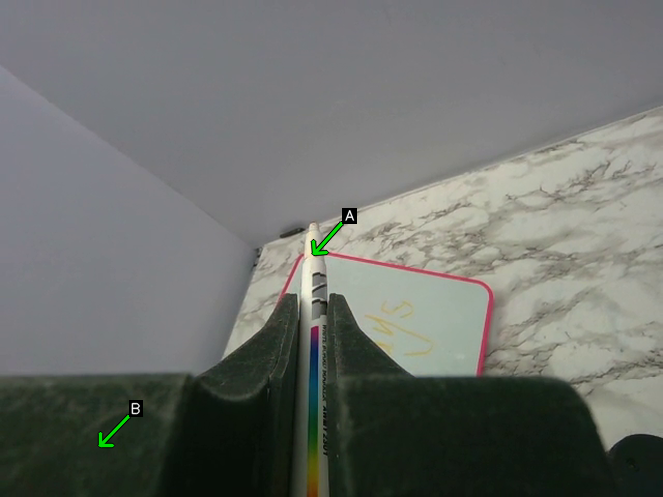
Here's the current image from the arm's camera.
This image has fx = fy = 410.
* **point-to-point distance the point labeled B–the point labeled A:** 133 millimeters
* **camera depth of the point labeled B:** 32 millimeters
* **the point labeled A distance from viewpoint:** 163 millimeters
